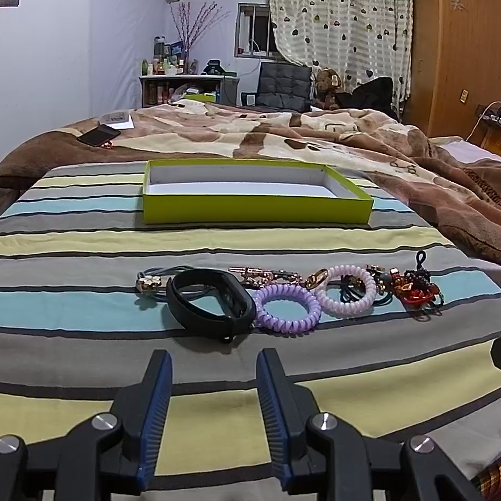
Please say whether the black wristband is too wide for gripper fingers that open to 3 cm. Answer yes or no. yes
In this image, would the black wristband be right or left of the striped cloth near (36, 331)? right
Moving the phone toward the lime-green box near (314, 198): is that a move to the left or to the right in this view? right
Against the lime-green box near (314, 198), is the striped cloth near (36, 331) down or up in the picture? down
to bring the striped cloth near (36, 331) to the phone, closer to camera or farther from camera? farther
With respect to the lime-green box near (314, 198), where is the phone in depth from the camera: closer or farther? farther
Which is it in the photo: is the striped cloth near (36, 331) up or down from the phone? down
in the photo, does the phone have to go down or up to get to the black wristband? down
